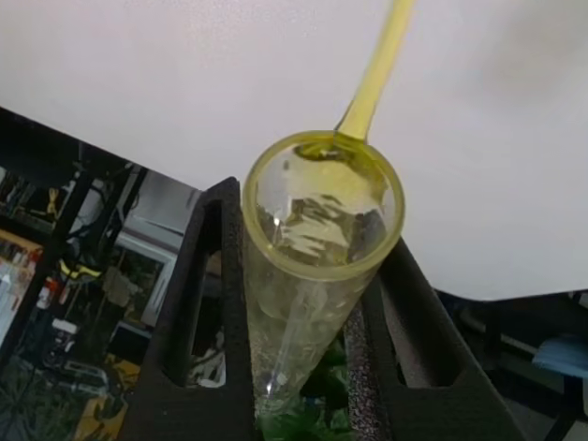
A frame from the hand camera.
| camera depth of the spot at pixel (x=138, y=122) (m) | 0.39 |
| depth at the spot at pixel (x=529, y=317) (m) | 1.87 |
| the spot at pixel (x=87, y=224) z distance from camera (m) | 1.90 |
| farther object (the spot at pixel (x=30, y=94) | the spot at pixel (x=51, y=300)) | spot at pixel (x=51, y=300) |
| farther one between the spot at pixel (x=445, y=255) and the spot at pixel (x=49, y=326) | spot at pixel (x=49, y=326) |
